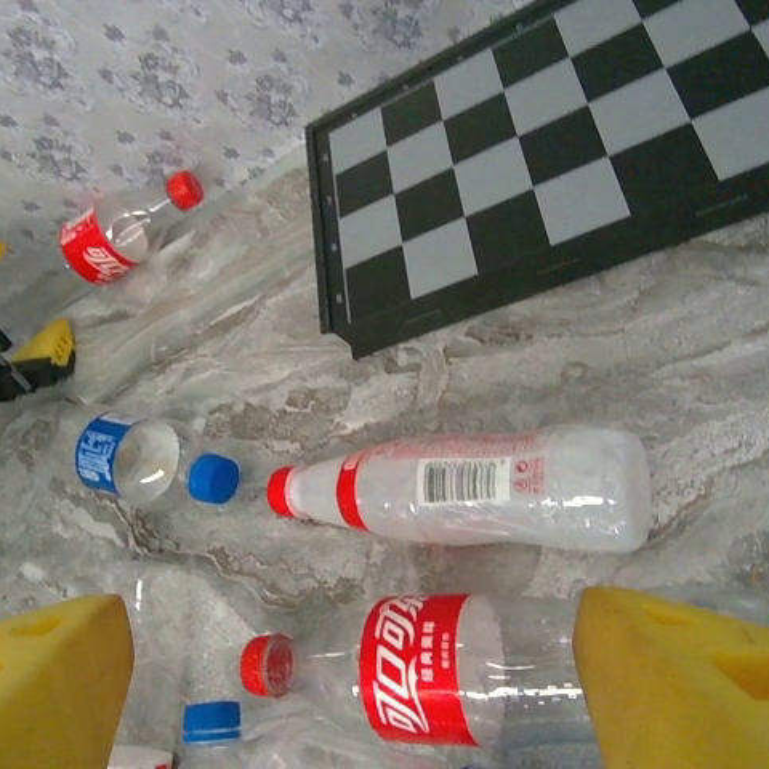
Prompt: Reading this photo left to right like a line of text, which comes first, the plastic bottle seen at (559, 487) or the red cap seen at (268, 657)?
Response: The red cap.

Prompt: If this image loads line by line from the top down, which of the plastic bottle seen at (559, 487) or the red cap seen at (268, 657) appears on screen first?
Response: The plastic bottle.

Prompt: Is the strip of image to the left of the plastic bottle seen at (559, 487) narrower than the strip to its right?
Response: No.

